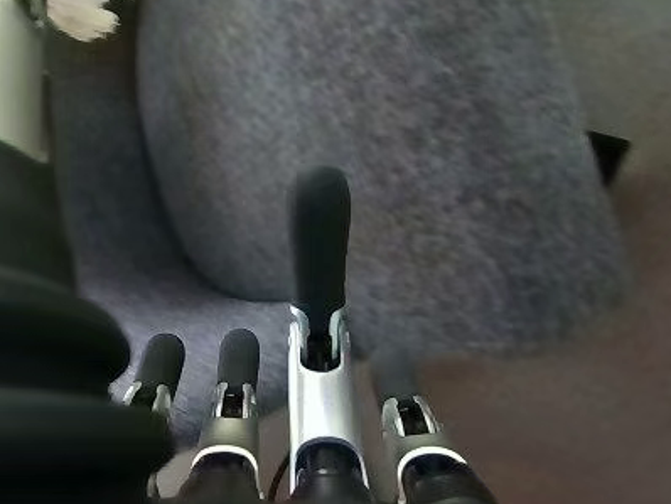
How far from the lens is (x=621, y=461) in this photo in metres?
0.674

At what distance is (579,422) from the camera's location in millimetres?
704

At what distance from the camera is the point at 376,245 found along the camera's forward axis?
0.413m

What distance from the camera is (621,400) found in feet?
2.185

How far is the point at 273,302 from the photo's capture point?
50.7 cm

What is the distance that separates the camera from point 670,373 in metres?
0.628

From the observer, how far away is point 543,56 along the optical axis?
0.329 metres

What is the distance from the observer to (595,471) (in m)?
0.696
